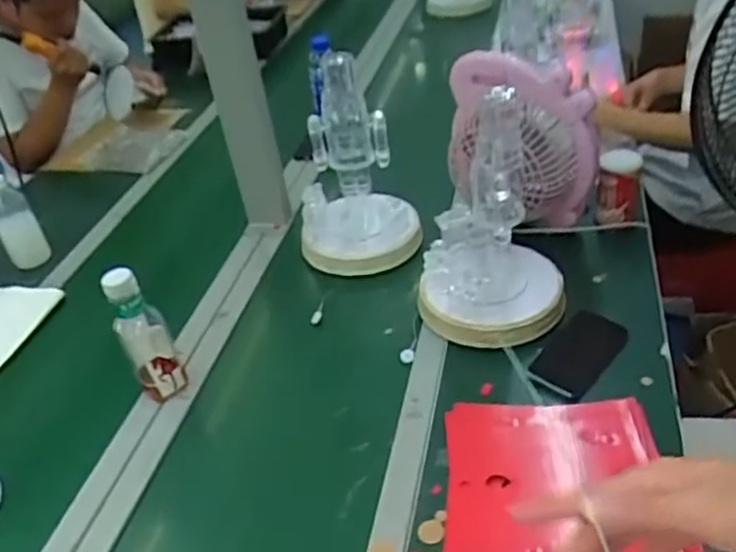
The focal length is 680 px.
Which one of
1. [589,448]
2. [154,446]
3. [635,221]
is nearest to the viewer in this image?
[589,448]

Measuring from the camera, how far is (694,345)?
143.6 centimetres

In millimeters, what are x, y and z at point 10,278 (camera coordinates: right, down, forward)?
(-693, 4, 1306)

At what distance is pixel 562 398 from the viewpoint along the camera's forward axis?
89.4 centimetres

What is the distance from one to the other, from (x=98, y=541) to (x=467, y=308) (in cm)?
55.4

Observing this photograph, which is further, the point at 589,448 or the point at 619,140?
the point at 619,140

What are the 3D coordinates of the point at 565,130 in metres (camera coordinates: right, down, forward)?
(0.285, -0.210, 0.999)

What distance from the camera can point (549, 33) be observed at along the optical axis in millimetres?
1357

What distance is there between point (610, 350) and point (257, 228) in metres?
0.681

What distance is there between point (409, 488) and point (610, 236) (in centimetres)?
54.3

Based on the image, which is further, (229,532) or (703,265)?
(703,265)

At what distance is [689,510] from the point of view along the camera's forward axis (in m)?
0.346

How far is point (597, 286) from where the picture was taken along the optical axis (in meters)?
1.034

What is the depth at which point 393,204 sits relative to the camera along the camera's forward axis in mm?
1168

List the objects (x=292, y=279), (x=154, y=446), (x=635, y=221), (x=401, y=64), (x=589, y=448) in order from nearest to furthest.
(x=589, y=448)
(x=154, y=446)
(x=635, y=221)
(x=292, y=279)
(x=401, y=64)

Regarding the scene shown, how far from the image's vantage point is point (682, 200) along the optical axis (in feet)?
4.538

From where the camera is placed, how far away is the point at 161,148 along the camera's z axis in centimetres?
181.1

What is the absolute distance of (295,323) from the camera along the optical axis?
127.9 cm

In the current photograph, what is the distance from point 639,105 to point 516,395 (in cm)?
74.9

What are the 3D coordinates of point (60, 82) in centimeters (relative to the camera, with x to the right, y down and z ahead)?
(-84.1, -52.9, 184.3)

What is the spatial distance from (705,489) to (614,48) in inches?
56.21

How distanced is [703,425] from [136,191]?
46.08 inches
